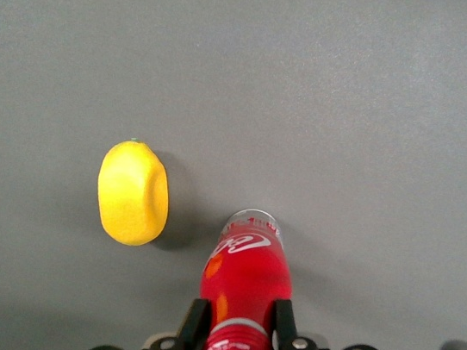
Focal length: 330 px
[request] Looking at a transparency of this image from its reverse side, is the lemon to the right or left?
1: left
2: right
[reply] 2
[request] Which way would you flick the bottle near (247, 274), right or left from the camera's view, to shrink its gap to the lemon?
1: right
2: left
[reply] 2
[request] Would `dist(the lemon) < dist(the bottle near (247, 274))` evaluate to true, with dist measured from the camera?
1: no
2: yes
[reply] 1
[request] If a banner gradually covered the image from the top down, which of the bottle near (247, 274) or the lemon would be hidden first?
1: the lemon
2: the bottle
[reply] 1
